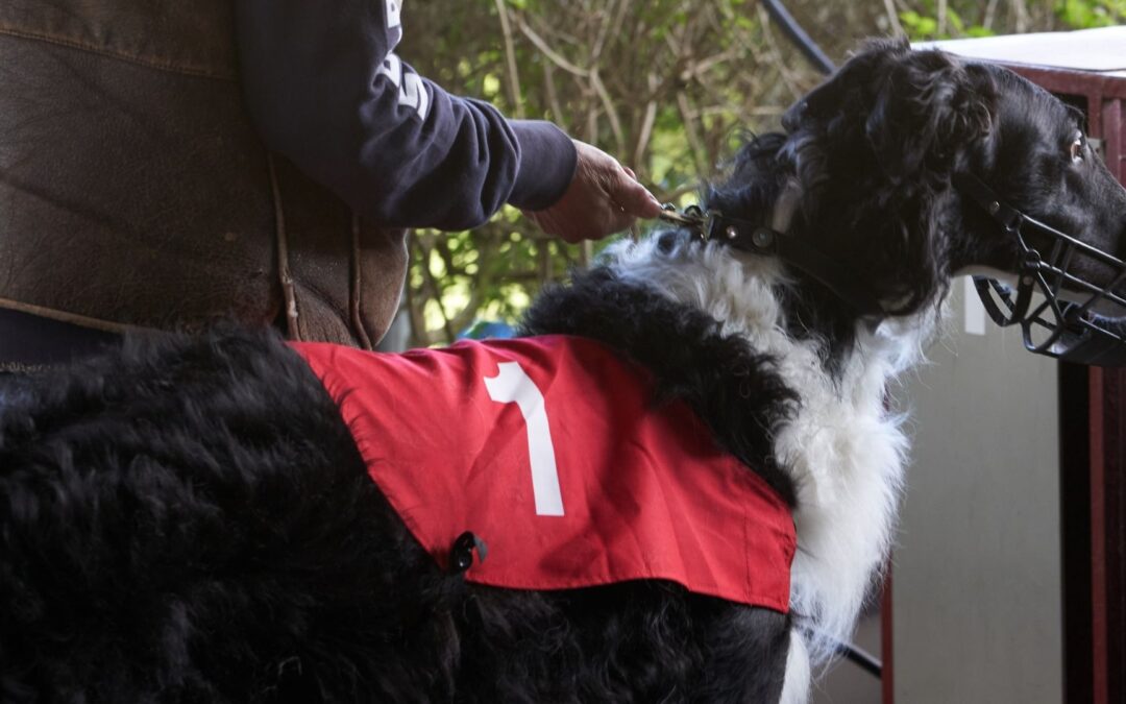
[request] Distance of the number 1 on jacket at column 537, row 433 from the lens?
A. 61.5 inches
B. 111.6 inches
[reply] A. 61.5 inches
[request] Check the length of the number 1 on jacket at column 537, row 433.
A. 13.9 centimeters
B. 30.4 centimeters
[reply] A. 13.9 centimeters
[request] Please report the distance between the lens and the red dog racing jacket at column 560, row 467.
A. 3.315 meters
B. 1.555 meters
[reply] B. 1.555 meters
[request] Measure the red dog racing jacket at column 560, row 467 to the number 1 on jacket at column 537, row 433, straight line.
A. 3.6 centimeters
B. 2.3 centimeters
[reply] A. 3.6 centimeters
